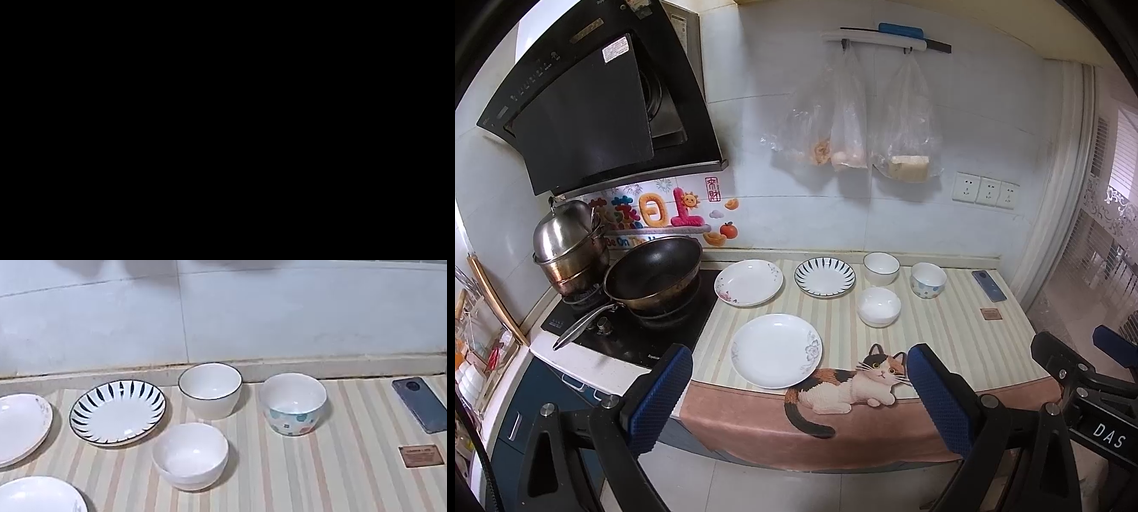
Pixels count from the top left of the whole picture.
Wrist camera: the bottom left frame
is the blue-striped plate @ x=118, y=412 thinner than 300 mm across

Yes.

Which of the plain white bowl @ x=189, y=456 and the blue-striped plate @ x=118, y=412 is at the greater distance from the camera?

The blue-striped plate.

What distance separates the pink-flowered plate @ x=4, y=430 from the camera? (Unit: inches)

Approximately 31.6 in.

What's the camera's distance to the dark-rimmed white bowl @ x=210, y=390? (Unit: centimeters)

Approximately 78.8 cm.

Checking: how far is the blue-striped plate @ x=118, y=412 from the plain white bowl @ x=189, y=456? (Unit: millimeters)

Approximately 189 mm.

